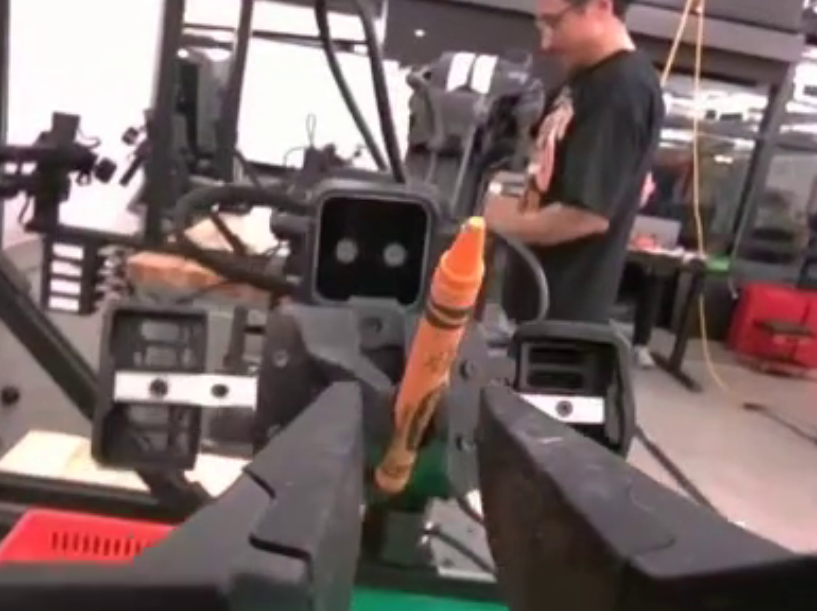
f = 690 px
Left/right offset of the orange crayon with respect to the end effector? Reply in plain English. It comes to 0.3 inches right.
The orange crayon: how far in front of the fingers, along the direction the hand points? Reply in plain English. It's 1.2 inches.
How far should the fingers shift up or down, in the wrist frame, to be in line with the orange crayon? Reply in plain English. Go 0.5 inches up.
